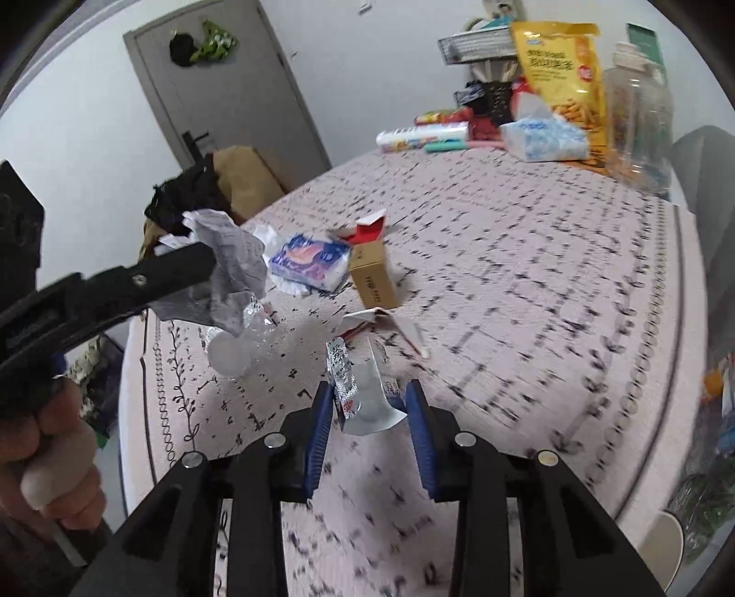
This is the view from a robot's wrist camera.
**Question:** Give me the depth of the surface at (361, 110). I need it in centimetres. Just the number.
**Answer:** 117.6

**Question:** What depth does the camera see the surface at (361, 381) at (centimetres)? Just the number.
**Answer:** 12.2

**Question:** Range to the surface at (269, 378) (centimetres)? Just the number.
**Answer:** 20.8

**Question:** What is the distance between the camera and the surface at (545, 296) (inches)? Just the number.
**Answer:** 7.0

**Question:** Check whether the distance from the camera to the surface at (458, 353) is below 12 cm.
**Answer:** no

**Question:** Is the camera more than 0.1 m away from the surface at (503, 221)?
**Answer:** yes

